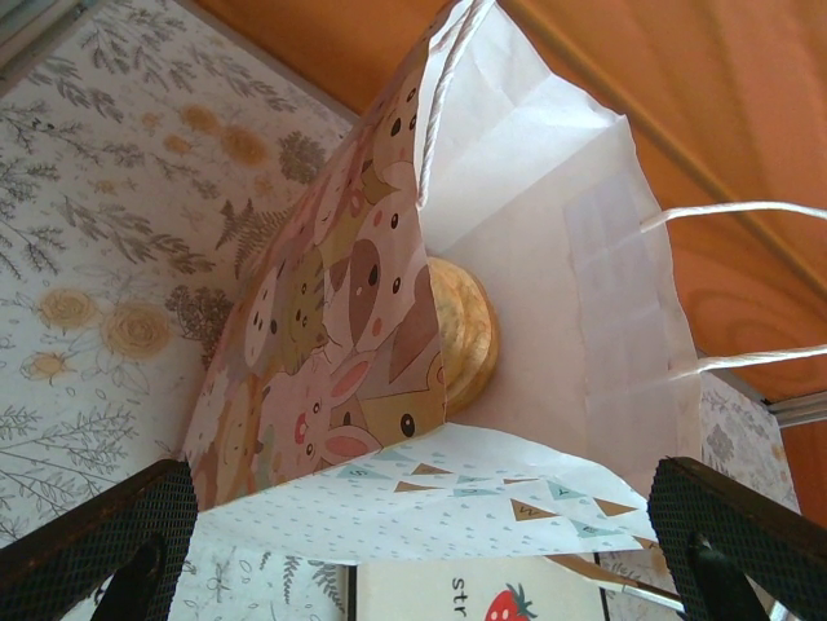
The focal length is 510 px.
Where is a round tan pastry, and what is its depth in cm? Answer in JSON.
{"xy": [469, 329], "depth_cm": 27.0}
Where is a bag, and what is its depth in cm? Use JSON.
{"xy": [483, 164], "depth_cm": 27.9}
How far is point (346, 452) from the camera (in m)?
0.138
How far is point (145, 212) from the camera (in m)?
0.368
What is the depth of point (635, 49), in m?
0.480
